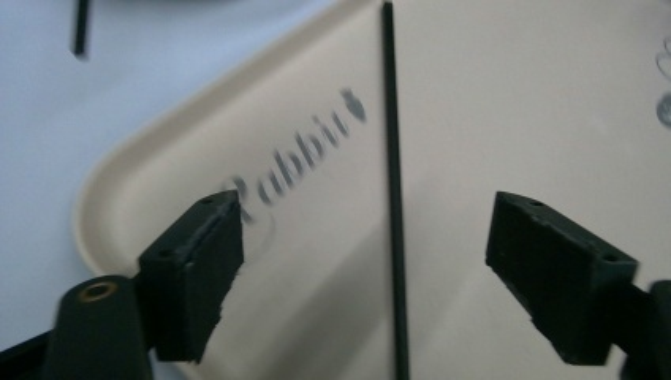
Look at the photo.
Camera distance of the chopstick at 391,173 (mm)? 161 millimeters
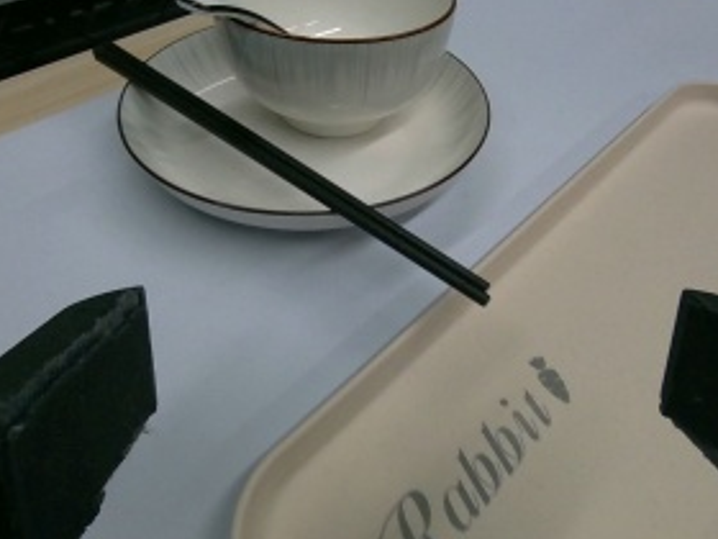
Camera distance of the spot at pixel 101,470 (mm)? 73 millimeters
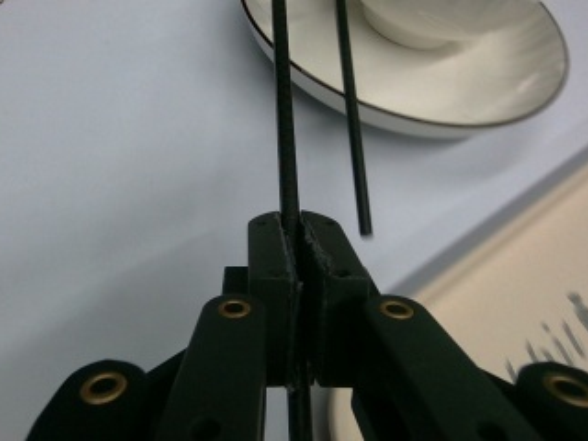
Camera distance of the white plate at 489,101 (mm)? 224 millimeters
